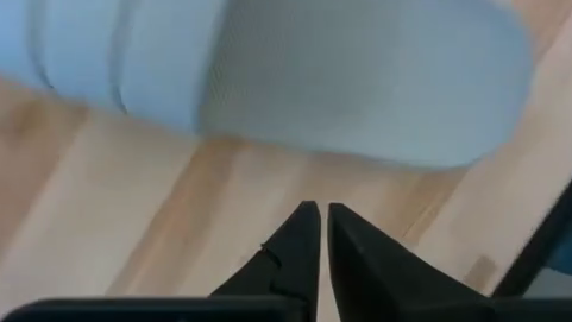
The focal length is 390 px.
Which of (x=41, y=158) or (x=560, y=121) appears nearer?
(x=41, y=158)

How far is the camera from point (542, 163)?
0.731 feet

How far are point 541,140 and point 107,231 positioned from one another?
0.236m

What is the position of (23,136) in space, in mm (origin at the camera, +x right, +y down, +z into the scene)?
(-108, -10, 158)

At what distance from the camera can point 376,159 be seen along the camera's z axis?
195 mm

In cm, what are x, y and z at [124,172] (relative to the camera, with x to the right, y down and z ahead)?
(-7.1, 0.5, 17.0)

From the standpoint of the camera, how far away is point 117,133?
0.166m

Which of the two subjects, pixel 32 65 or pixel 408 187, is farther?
pixel 408 187

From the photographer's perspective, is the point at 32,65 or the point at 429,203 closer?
the point at 32,65

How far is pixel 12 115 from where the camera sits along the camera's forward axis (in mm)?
155

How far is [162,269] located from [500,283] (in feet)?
0.639

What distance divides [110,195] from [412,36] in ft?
0.509

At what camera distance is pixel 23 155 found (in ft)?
0.522

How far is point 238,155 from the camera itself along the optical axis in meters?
0.180

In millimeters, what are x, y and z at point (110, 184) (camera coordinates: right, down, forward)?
(-77, 10, 170)

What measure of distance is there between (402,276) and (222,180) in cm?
12.6

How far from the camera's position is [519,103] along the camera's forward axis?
201mm

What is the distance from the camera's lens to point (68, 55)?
14.3 cm

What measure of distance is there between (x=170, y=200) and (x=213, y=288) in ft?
0.164

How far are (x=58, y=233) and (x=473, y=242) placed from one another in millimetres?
216

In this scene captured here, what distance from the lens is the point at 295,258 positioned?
0.072 m
